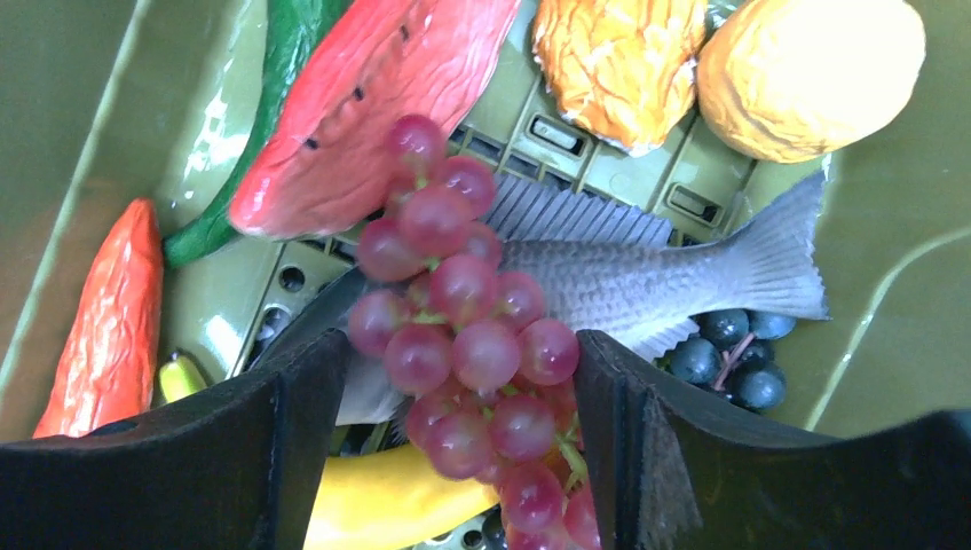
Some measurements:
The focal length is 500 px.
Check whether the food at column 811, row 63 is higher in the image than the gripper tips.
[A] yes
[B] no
A
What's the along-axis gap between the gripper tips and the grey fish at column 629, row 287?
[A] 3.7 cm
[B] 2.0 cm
B
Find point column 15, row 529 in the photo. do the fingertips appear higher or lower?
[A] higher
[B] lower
A
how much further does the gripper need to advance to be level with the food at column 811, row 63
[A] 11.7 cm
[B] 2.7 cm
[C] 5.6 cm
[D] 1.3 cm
C
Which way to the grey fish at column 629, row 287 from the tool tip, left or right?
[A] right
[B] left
A
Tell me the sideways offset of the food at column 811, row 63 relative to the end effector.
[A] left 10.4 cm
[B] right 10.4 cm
B
